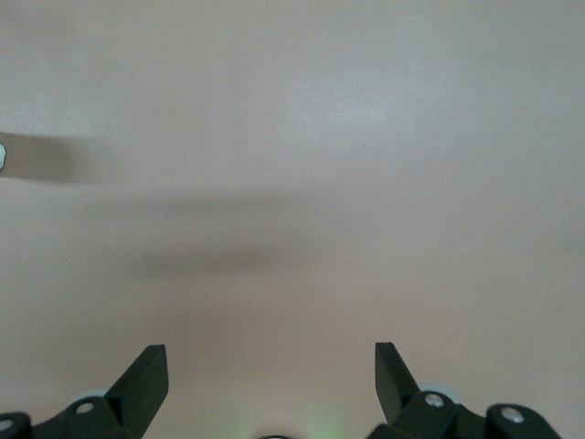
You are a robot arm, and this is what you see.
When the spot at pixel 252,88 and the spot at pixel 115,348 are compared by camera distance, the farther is the spot at pixel 115,348.
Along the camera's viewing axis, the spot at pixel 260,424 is 0.706 meters out.
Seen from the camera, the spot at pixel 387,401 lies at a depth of 0.127 meters.
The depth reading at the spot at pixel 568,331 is 0.652 meters.
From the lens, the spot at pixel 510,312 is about 0.646 meters away.
